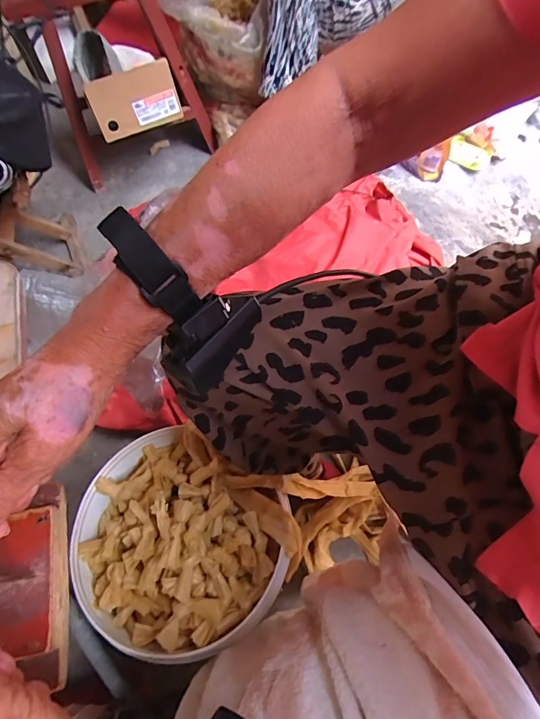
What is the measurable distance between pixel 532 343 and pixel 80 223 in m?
1.175

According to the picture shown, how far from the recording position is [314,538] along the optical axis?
70.2 cm

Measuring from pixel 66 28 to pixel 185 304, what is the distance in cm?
160.8

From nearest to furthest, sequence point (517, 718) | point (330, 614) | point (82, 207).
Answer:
point (517, 718)
point (330, 614)
point (82, 207)

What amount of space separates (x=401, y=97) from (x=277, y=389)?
0.212 m

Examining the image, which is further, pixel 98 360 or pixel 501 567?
pixel 501 567

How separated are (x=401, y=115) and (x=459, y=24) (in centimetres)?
5.1

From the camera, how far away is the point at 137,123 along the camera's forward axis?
104.6 centimetres

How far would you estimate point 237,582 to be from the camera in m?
0.477

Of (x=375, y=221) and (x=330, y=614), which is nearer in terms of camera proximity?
(x=330, y=614)

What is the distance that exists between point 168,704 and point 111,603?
12.6 cm

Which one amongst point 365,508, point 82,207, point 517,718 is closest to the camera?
point 517,718

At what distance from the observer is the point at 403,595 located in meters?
0.314

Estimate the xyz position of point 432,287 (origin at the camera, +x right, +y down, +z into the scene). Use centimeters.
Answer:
(13.7, -6.0, 34.7)

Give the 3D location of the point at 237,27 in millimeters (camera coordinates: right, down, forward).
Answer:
(-83, -837, 1039)

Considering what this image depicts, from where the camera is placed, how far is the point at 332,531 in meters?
0.716

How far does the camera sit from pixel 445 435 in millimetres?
319

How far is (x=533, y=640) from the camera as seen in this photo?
0.268 m

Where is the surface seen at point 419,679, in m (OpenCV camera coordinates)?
(0.100, 0.214, 0.276)

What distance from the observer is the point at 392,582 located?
329mm

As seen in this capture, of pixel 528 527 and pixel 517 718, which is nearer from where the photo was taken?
pixel 517 718

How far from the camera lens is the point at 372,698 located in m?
0.275

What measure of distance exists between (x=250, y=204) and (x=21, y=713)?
0.257 m
